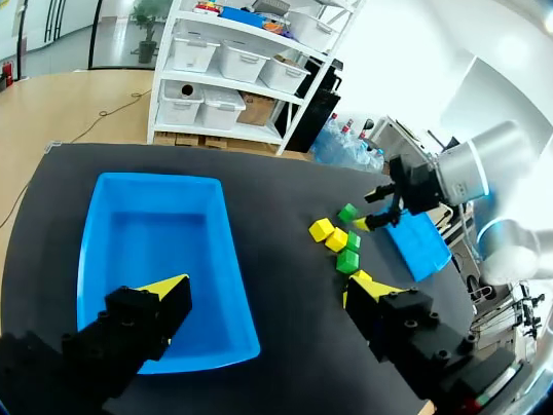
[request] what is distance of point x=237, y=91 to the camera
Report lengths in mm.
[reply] 1531 mm.
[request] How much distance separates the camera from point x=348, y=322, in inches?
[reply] 12.1 in.
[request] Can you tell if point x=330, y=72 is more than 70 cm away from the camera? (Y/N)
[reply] Y.
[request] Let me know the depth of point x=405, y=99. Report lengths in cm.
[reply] 239.8 cm.
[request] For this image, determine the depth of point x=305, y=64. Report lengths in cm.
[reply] 157.2 cm.
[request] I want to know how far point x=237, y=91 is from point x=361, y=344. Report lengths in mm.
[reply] 1750 mm.
